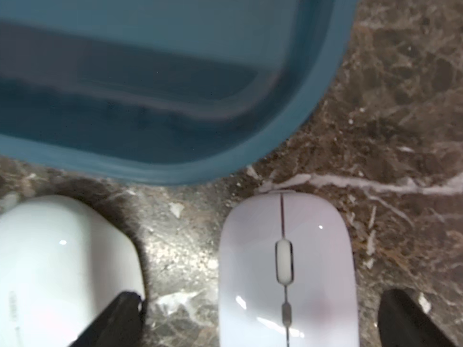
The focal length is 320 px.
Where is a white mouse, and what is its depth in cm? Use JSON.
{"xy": [289, 334], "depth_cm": 12.6}
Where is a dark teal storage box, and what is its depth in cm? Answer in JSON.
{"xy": [134, 49], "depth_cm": 14.9}
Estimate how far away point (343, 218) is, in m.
0.147
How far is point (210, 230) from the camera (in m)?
0.153
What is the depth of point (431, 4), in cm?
14.1
